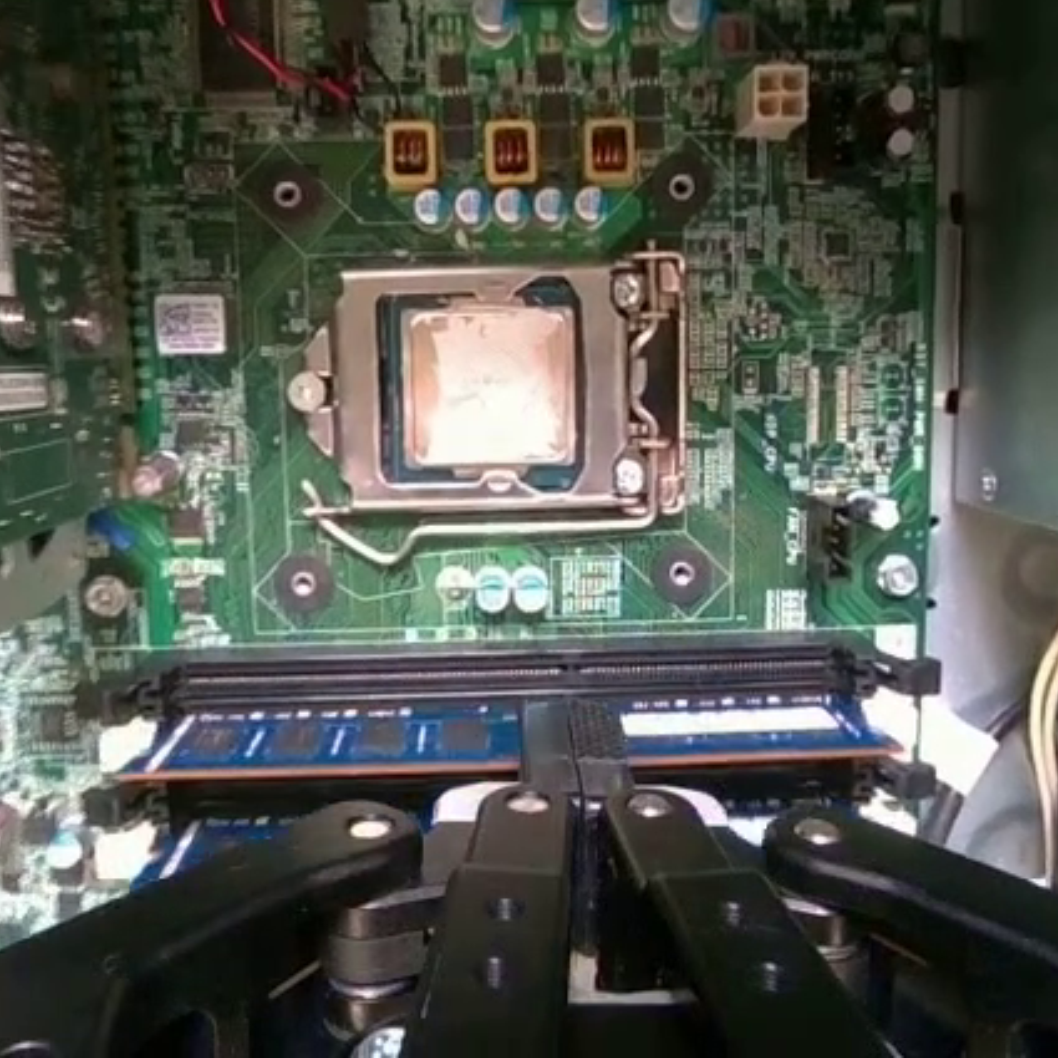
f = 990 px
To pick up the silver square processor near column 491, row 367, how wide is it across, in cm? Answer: 3.2 cm
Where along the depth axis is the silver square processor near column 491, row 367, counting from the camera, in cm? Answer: 18.7 cm
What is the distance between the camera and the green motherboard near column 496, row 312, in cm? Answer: 18.6 cm
